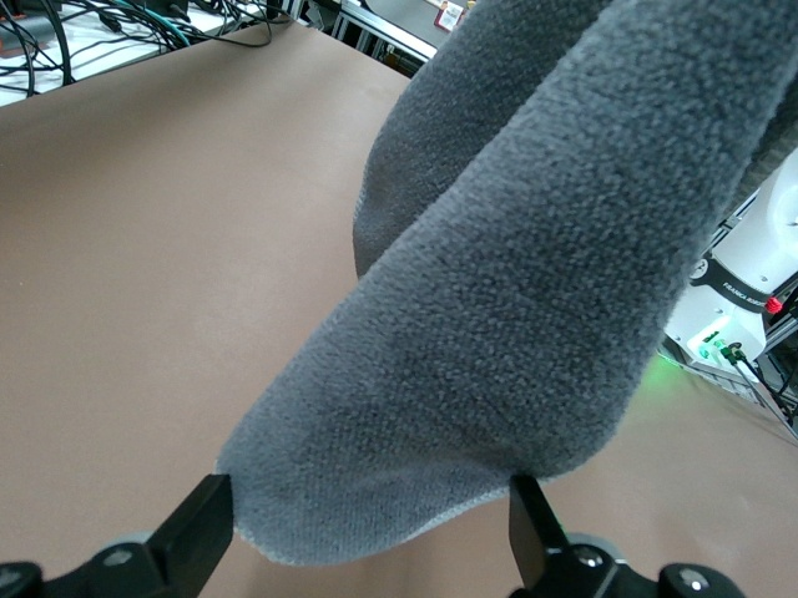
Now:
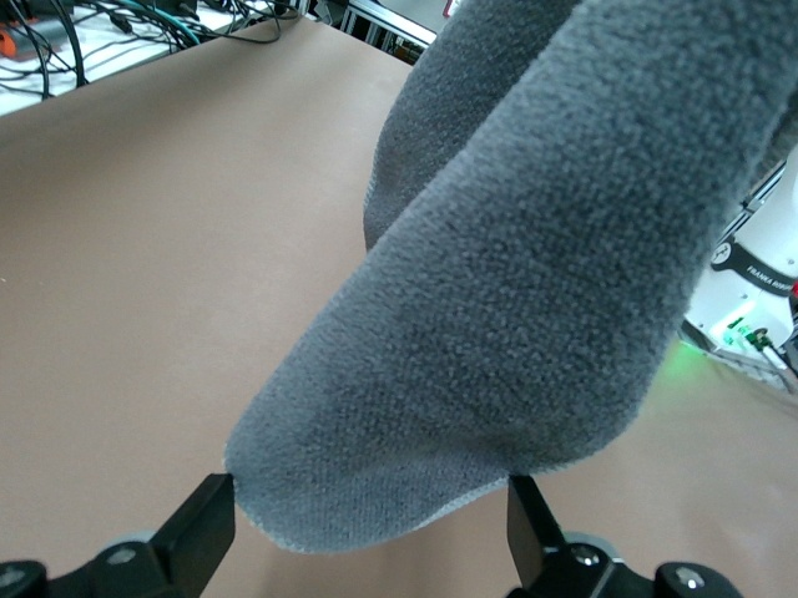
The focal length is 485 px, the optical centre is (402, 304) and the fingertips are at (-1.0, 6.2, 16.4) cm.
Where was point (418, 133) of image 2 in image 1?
[408, 154]
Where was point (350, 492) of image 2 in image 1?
[341, 507]
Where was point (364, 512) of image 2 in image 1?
[354, 526]
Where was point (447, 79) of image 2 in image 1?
[436, 104]
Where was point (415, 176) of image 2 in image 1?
[404, 194]
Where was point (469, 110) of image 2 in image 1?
[457, 135]
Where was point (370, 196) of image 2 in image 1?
[360, 209]
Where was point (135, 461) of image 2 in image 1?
[114, 466]
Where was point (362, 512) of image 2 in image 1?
[352, 526]
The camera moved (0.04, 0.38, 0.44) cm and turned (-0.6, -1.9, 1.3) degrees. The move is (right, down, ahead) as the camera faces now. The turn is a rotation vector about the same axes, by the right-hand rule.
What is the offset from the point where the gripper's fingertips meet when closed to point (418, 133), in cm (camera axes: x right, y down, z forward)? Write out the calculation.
Same point in image 1: (408, 154)
Lens distortion: small
With the camera's turn undone = (408, 154) rotated by (0.6, 1.9, -1.3) degrees = (421, 148)
Shift in y = 148 - 133 = 15 px
Pixels from centre = 148 - 304 = -156 px
Depth = (focal length * move down - pixels from centre * move ahead) / shift = (485 * 0.38 - (-156) * 0.44) / 15 = (184.3 - (-68.64)) / 15 = 252.94 / 15 = 16.9 cm
Right of the camera = (x - centre x) * depth / focal length = (418 - 402) * 16.9 / 485 = 0.6 cm
Down from the camera = (y - centre y) * depth / focal length = (133 - 304) * 16.9 / 485 = -6.0 cm
Offset = (right, down, depth) - fingertips = (0.6, -6.0, 16.9) - (-1.0, 6.2, 16.4) = (1.6, -12.2, 0.5) cm
Between the fingers? no
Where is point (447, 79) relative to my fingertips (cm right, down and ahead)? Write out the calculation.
Same point in image 1: (436, 104)
Lens distortion: small
With the camera's turn undone = (436, 104) rotated by (0.6, 1.9, -1.3) degrees = (448, 97)
Shift in y = 97 - 79 = 18 px
Pixels from centre = 97 - 304 = -207 px
Depth = (focal length * move down - pixels from centre * move ahead) / shift = (485 * 0.38 - (-207) * 0.44) / 18 = (184.3 - (-91.08)) / 18 = 275.38 / 18 = 15.3 cm
Right of the camera = (x - centre x) * depth / focal length = (447 - 402) * 15.3 / 485 = 1.4 cm
Down from the camera = (y - centre y) * depth / focal length = (79 - 304) * 15.3 / 485 = -7.1 cm
Offset = (right, down, depth) - fingertips = (1.4, -7.1, 15.3) - (-1.0, 6.2, 16.4) = (2.4, -13.3, -1.1) cm
Between the fingers? no
